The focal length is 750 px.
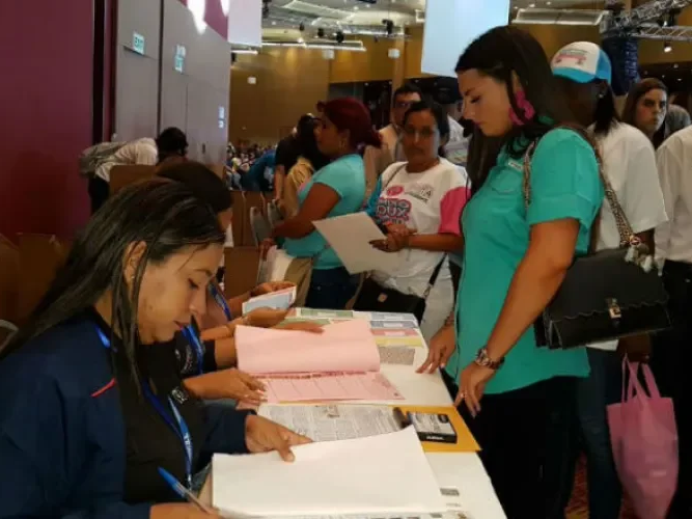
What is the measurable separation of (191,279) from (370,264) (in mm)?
1570

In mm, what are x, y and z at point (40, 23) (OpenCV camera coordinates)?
(-1750, -1354, 4232)

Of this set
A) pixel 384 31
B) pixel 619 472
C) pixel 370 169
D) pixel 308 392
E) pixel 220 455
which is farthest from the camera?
pixel 384 31

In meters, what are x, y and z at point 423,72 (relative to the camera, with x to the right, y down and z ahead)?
(0.33, -0.81, 3.23)

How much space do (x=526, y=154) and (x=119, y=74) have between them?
4349 millimetres

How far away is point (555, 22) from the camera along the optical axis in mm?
13034

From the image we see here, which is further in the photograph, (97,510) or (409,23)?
(409,23)

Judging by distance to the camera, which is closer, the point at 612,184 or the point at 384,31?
the point at 612,184

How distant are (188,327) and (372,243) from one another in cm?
96

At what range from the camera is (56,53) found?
14.6 ft

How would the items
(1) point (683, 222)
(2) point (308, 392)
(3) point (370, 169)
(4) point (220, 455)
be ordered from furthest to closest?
1. (3) point (370, 169)
2. (1) point (683, 222)
3. (2) point (308, 392)
4. (4) point (220, 455)

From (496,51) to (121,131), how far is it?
4316 mm

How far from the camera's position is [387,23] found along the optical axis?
1432 centimetres

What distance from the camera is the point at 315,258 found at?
292 cm

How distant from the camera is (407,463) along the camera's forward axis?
3.90 ft

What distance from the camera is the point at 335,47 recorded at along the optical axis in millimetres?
16579

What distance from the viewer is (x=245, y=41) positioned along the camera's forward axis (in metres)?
7.42

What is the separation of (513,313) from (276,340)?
0.61 m

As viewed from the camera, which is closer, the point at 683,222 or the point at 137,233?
the point at 137,233

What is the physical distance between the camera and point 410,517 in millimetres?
1048

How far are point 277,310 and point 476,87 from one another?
86cm

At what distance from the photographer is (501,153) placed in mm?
1623

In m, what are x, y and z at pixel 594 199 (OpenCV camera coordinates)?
(0.49, -0.12, 1.48)
